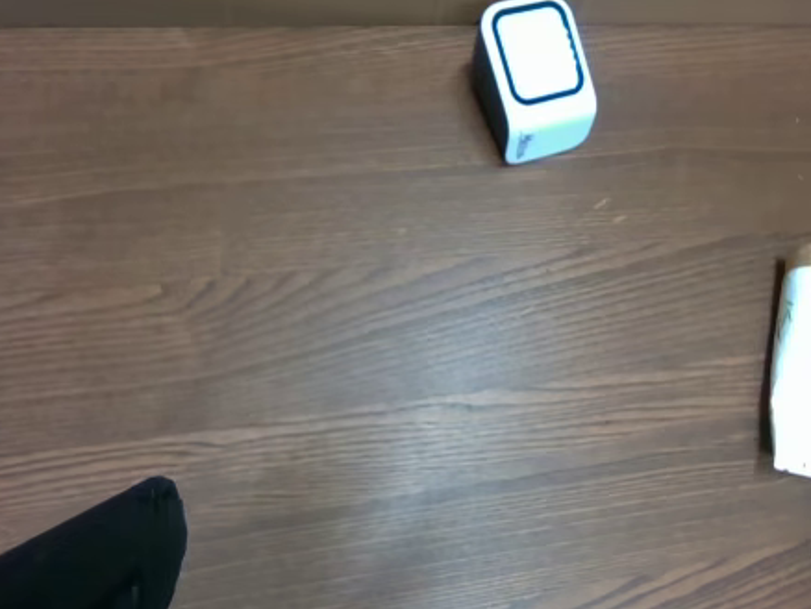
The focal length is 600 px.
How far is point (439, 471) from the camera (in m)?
0.482
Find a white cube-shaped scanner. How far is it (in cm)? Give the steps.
Position in the image: (534, 86)
Endpoints: (509, 0), (553, 153)
Size in pixels = sqrt((553 - 509)^2 + (153 - 0)^2) = 159 px
Real size: about 13.8 cm
Depth = focal length * real size / size in pixels = 600 * 13.8 / 159 = 52.1 cm
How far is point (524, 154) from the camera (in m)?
0.568
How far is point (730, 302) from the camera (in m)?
0.576
